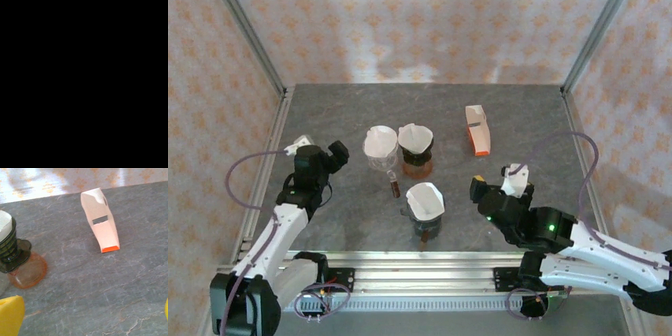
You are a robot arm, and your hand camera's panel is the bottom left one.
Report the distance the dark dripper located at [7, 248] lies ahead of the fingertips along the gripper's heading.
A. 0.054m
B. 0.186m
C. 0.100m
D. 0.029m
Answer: B
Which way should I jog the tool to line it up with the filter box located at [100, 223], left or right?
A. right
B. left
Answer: A
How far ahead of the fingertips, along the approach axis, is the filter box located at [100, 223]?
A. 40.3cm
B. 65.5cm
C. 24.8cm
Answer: A
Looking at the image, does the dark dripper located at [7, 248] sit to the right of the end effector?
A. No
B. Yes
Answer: A
